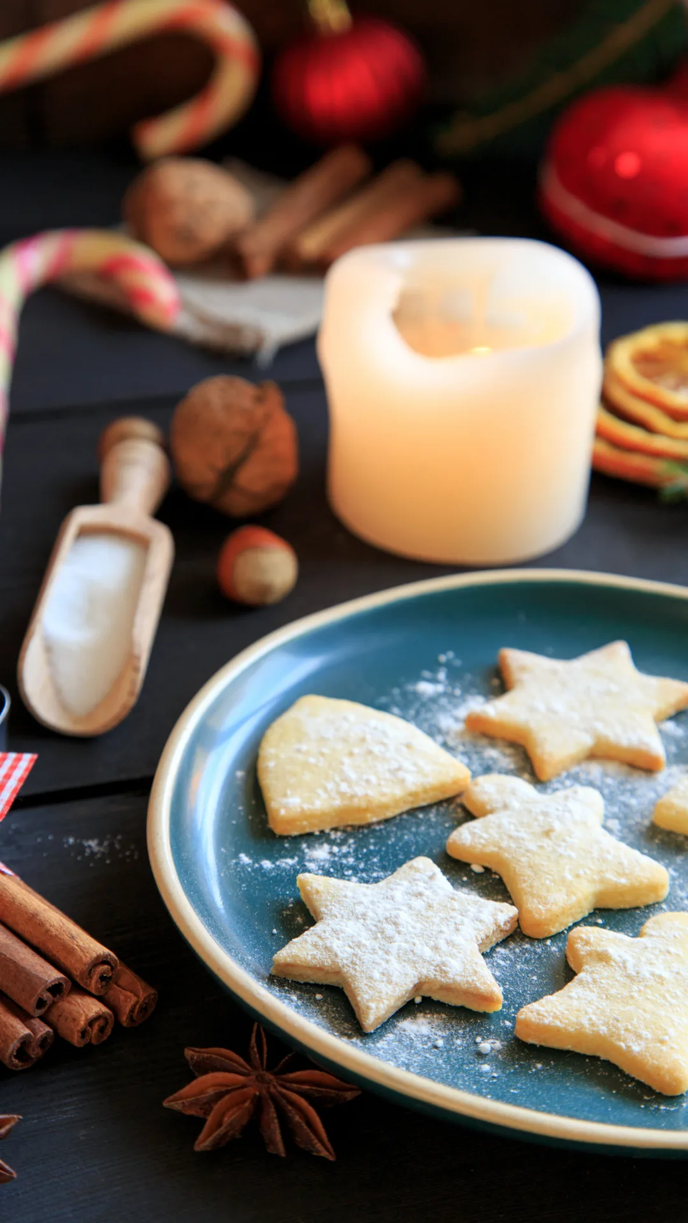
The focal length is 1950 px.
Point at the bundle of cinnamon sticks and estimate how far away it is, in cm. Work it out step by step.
Position in the image: (342, 211)
Opposite edges: (236, 250), (452, 174)
Size in pixels = √((452 − 236)² + (250 − 174)²) = 229 px
True size ≈ 8.3 cm
Depth = focal length × true size ÷ size in pixels = 1950 × 8.3 ÷ 229 = 70.7 cm
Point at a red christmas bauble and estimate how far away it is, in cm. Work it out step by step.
Position in the image: (348, 82)
Opposite edges: (274, 100), (423, 64)
Size in pixels = √((423 − 274)² + (100 − 64)²) = 153 px
True size ≈ 5.9 cm
Depth = focal length × true size ÷ size in pixels = 1950 × 5.9 ÷ 153 = 75.2 cm
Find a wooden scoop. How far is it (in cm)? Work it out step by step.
Position in the image: (118, 518)
Opposite edges: (66, 733), (147, 422)
Size in pixels = √((147 − 66)² + (733 − 422)²) = 321 px
True size ≈ 8.5 cm
Depth = focal length × true size ÷ size in pixels = 1950 × 8.5 ÷ 321 = 51.6 cm
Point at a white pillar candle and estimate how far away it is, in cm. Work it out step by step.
Position in the image: (460, 397)
Opposite edges: (455, 240), (465, 563)
Size in pixels = √((465 − 455)² + (563 − 240)²) = 323 px
True size ≈ 8.7 cm
Depth = focal length × true size ÷ size in pixels = 1950 × 8.7 ÷ 323 = 52.5 cm
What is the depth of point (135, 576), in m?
0.509
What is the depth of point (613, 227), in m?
0.671
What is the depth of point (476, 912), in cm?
41.8
